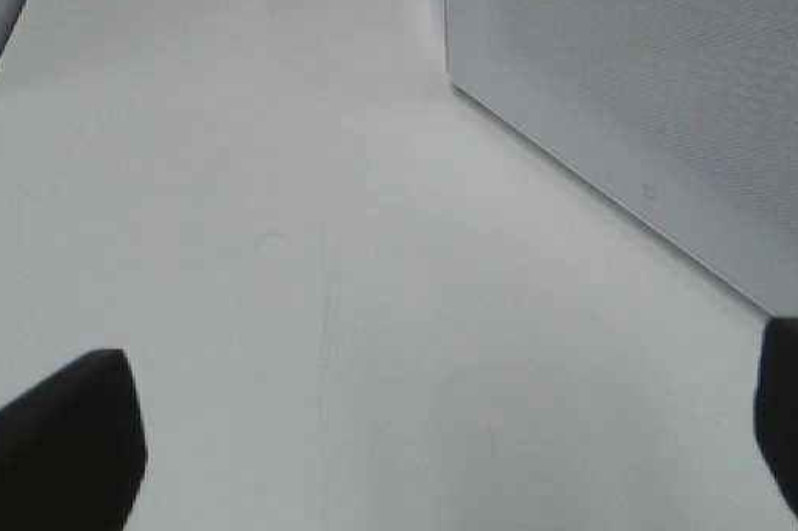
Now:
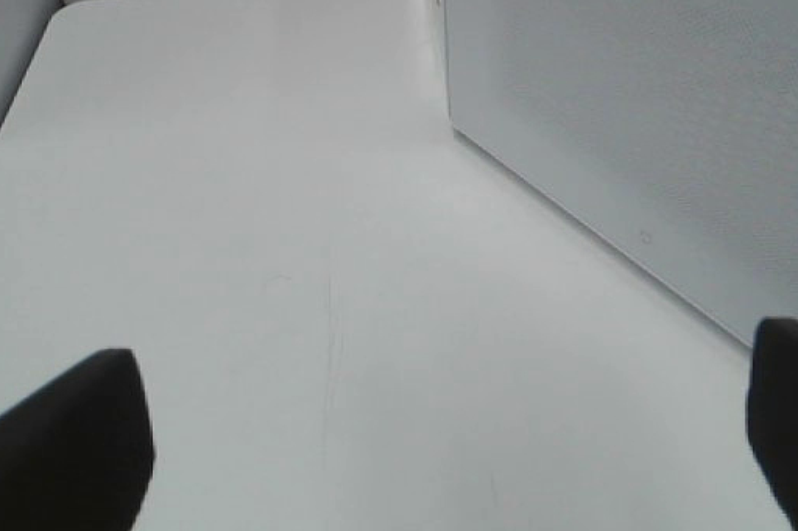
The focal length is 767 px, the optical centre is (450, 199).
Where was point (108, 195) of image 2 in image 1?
[101, 154]
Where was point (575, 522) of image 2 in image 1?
[578, 477]
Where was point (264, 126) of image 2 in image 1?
[259, 84]
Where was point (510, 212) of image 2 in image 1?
[511, 170]
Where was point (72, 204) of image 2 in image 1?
[65, 164]
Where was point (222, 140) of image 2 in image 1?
[216, 98]
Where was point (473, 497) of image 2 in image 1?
[475, 453]
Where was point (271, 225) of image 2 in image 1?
[269, 183]
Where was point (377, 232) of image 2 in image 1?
[377, 191]
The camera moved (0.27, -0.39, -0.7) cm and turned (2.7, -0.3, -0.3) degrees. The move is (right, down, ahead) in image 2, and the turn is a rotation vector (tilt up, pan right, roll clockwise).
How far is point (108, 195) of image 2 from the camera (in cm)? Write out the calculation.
Same point in image 1: (101, 154)
Lens distortion: small
With the camera's turn undone = (101, 154) rotated by (-2.7, 0.3, 0.3) degrees = (107, 188)
Shift in y = 188 - 195 = -7 px, too small to triangulate
Depth ≈ 52.8 cm
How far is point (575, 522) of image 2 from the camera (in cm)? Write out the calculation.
Same point in image 1: (578, 477)
Lens distortion: small
With the camera's turn undone = (578, 477) rotated by (-2.7, 0.3, 0.3) degrees = (583, 520)
Shift in x = 583 - 575 = 8 px, too small to triangulate
Depth ≈ 36.7 cm
